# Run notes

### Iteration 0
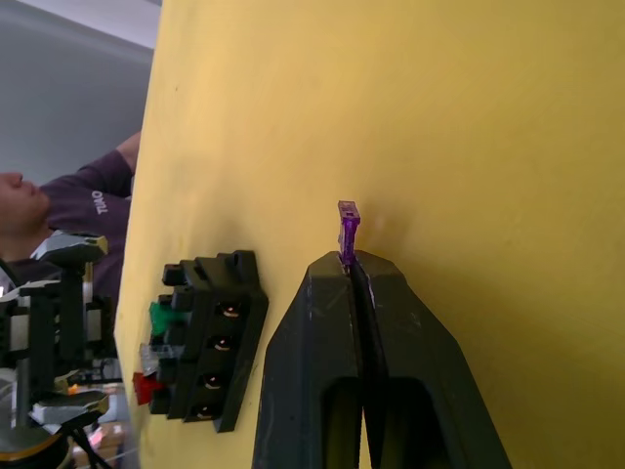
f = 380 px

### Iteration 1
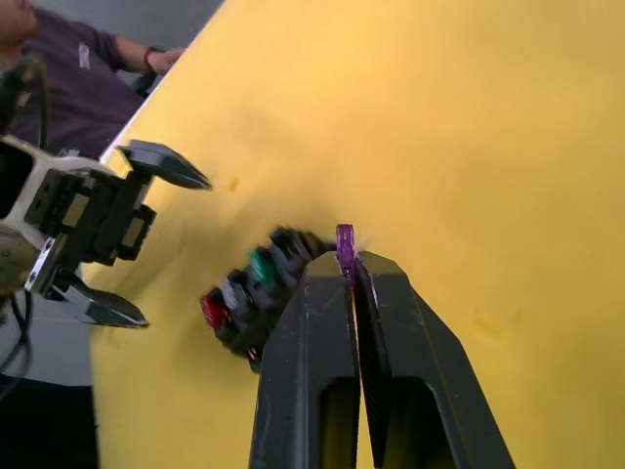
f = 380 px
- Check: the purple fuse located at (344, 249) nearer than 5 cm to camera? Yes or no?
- No.
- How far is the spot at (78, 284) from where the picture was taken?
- About 22.1 cm.
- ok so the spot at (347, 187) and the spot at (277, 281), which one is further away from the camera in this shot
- The spot at (347, 187).
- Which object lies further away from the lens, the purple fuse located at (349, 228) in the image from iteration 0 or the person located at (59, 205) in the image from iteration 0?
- The person.
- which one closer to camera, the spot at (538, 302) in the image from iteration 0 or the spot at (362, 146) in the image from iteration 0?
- The spot at (538, 302) in the image from iteration 0.
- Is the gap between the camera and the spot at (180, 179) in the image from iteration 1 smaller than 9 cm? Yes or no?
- No.
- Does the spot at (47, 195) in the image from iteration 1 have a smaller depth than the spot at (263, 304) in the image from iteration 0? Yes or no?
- No.
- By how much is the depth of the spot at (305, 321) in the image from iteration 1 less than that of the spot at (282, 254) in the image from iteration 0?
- 7.8 cm.
